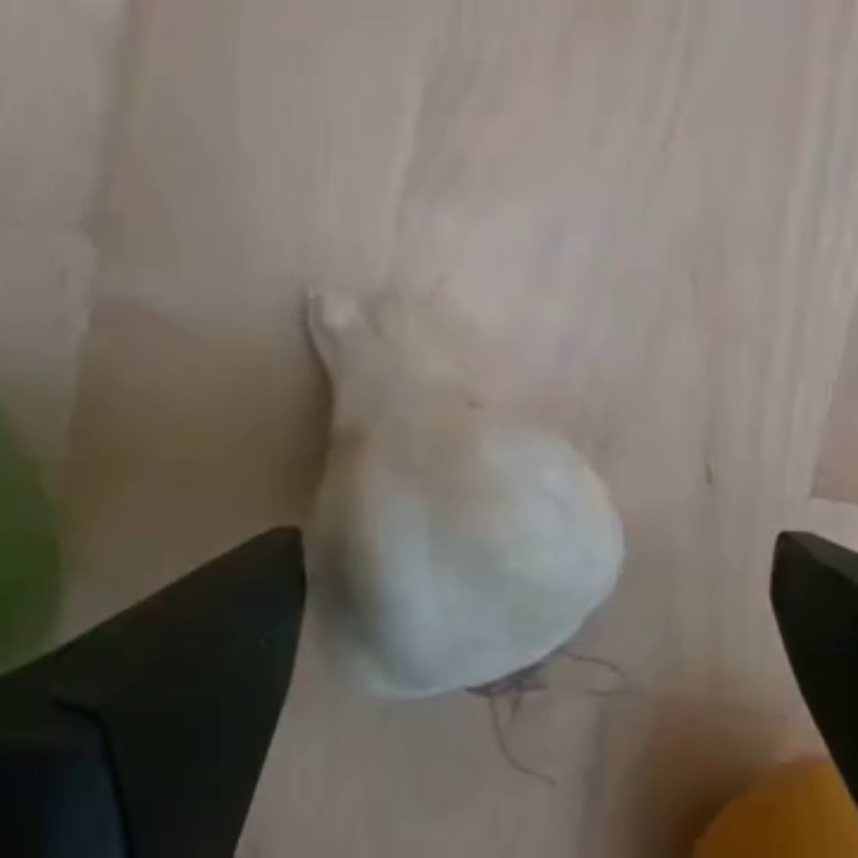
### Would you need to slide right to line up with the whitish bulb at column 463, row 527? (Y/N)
N.

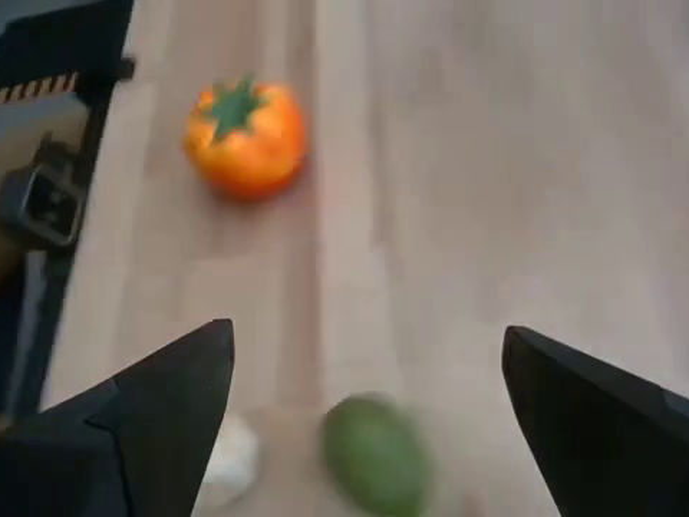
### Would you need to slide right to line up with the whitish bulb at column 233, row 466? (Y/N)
N.

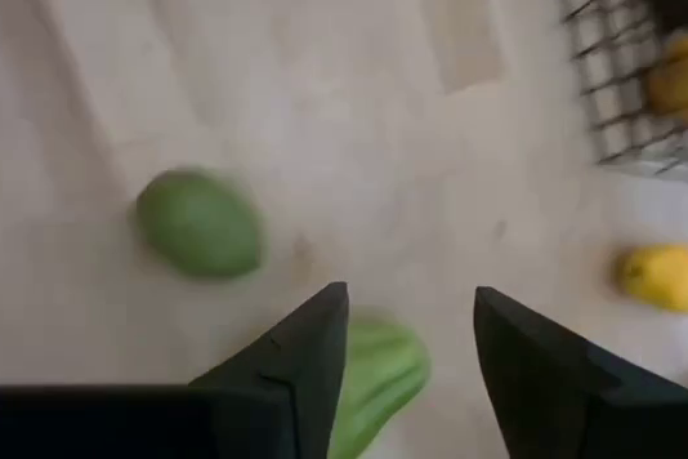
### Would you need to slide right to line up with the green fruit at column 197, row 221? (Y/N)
N.

